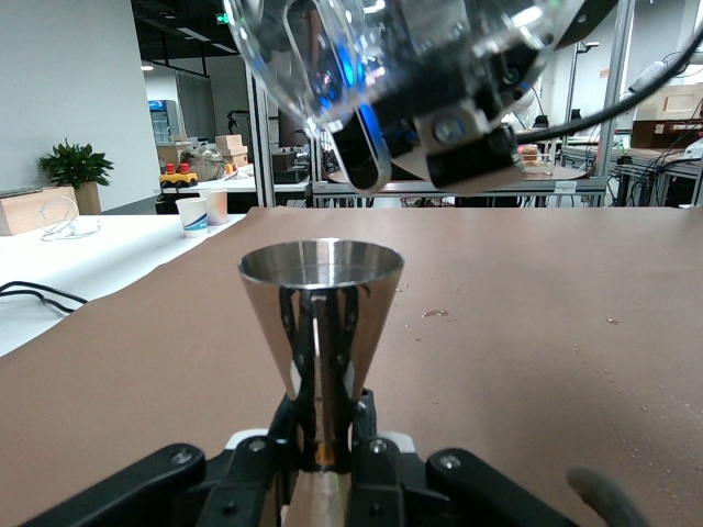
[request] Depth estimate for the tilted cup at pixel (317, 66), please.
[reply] It's 0.173 meters away.
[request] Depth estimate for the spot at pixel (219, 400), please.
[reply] It's 0.375 meters away.
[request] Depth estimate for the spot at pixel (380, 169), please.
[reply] It's 0.209 meters away.
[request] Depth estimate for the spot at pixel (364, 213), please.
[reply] It's 1.144 meters away.
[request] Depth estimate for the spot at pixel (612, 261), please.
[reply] It's 0.703 meters away.
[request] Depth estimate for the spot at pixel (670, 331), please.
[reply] It's 0.471 meters away.
